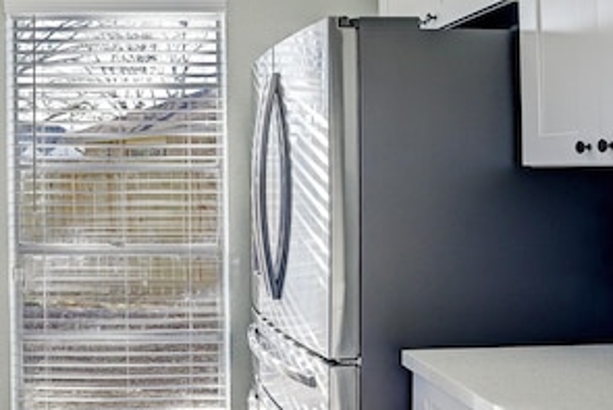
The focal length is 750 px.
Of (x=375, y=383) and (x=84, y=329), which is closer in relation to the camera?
(x=375, y=383)

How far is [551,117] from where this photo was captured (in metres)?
1.93

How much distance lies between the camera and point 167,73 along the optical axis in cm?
295

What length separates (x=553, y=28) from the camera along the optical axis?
1911 mm

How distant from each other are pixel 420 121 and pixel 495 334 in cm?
59

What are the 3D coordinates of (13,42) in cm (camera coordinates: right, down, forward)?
(-116, -65, 281)

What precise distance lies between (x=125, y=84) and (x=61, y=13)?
14.9 inches

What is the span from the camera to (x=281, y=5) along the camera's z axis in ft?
9.88

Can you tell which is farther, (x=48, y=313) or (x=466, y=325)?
(x=48, y=313)

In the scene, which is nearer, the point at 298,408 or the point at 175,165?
the point at 298,408

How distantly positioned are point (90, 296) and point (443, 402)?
162cm

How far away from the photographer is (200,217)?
9.85 feet

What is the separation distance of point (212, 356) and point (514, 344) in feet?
4.36

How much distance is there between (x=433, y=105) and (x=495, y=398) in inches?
30.6

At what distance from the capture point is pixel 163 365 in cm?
300

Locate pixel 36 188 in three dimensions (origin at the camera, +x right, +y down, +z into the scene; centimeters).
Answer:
(-108, -6, 286)

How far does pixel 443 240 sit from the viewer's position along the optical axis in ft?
6.70

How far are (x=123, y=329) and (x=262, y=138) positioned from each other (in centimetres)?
107

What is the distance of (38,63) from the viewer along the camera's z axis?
283 centimetres

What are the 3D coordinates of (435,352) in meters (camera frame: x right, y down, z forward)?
(0.31, 0.36, 1.96)

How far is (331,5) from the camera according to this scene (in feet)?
10.0
